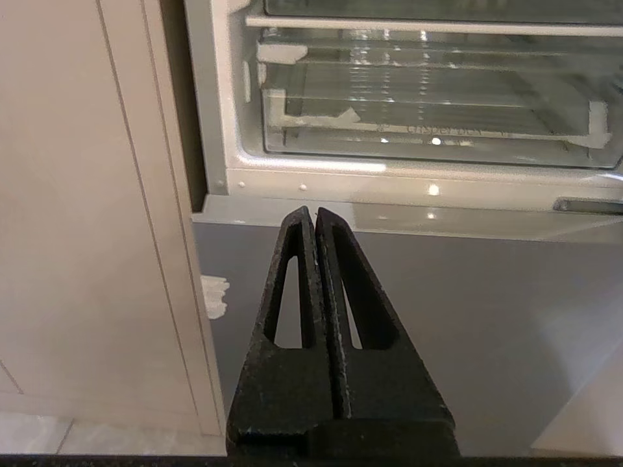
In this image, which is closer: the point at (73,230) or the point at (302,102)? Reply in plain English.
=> The point at (302,102).
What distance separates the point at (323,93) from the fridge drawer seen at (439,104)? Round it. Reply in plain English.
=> Approximately 15 centimetres.
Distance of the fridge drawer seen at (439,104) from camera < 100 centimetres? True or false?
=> true
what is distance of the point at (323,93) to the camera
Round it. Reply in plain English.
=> Roughly 53 centimetres.
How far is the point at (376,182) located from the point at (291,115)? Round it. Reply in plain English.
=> Approximately 14 centimetres.
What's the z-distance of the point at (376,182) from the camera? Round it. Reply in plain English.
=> That's 57 centimetres.
